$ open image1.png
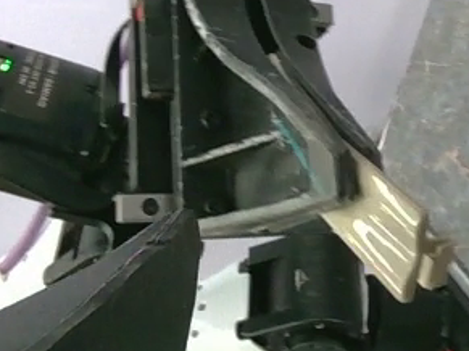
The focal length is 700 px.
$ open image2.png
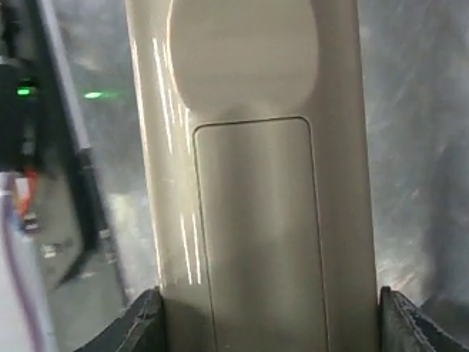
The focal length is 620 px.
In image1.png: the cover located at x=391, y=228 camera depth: 16.0 cm.
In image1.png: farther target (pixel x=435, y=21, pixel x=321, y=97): Pixel x=435, y=21.
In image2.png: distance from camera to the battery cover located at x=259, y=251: 12.6 cm.
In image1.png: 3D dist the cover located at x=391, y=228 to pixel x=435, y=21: 51.7 cm.
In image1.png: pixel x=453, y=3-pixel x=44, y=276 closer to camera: Pixel x=44, y=276.
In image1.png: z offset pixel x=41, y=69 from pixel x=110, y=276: 20.4 cm.
